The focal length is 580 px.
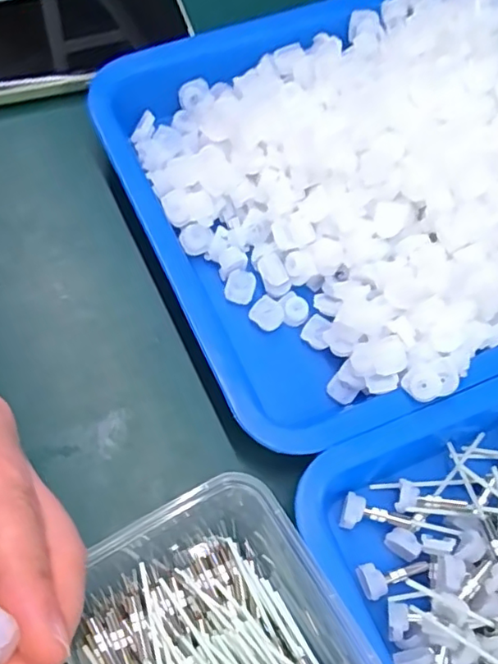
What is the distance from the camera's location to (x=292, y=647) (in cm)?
25.5

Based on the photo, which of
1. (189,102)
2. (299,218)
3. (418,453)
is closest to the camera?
(418,453)

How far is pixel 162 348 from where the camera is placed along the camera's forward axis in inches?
13.43

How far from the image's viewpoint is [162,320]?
34.7cm

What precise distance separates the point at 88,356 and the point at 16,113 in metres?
0.167

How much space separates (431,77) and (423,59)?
0.066 feet

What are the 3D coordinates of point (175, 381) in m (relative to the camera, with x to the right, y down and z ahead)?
(-0.042, 0.031, 0.332)

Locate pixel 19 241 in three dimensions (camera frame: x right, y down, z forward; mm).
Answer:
(-137, -49, 359)

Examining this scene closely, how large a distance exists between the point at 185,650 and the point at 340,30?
0.381 meters

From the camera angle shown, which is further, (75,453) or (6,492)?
(75,453)

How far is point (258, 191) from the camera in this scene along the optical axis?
1.180 feet

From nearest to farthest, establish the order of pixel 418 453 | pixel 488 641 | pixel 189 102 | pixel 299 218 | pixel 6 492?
pixel 6 492 → pixel 488 641 → pixel 418 453 → pixel 299 218 → pixel 189 102

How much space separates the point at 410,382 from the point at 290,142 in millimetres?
152

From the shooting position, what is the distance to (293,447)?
11.50 inches

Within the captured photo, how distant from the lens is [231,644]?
0.250 metres

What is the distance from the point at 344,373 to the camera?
0.331 m

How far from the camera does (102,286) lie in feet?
1.161

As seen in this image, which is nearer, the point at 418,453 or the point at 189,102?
the point at 418,453

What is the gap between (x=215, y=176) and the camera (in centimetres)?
35.8

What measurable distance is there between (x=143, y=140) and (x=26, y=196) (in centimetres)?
7.7

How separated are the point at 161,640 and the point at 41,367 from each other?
167 mm

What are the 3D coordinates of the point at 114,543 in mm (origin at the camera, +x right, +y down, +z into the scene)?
(-57, 89, 227)

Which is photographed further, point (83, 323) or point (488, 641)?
point (83, 323)
